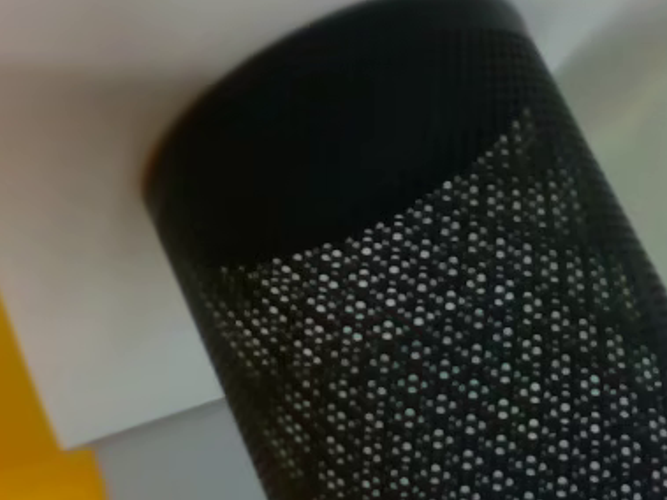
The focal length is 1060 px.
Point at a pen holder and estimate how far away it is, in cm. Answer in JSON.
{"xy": [469, 358], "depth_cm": 15.9}
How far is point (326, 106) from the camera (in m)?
0.169
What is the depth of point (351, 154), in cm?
16.8
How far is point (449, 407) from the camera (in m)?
0.158
